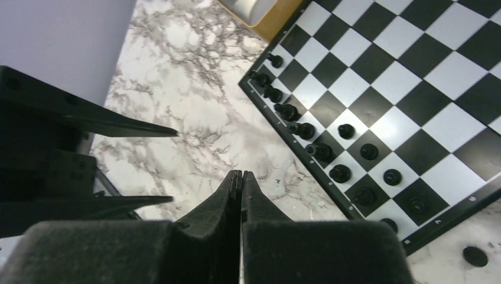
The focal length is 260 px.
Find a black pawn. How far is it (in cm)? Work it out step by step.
Location: (340, 173)
Edge pixels: (334, 166), (347, 180)
Apparent size = √((347 - 334)² + (180 - 166)²) = 19 px
True size ≈ 1.9 cm
Depth = focal length × true size / apparent size = 260 × 1.9 / 19 = 26.0 cm
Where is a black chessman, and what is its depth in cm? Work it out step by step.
Location: (303, 129)
Edge pixels: (289, 123), (313, 134)
Apparent size = √((313 - 289)² + (134 - 123)²) = 26 px
True size ≈ 3.0 cm
Depth = focal length × true size / apparent size = 260 × 3.0 / 26 = 30.0 cm
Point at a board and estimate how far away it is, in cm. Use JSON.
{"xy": [390, 68], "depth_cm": 25.2}
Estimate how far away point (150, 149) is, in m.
0.499
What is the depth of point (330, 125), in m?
0.281
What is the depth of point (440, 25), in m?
0.231
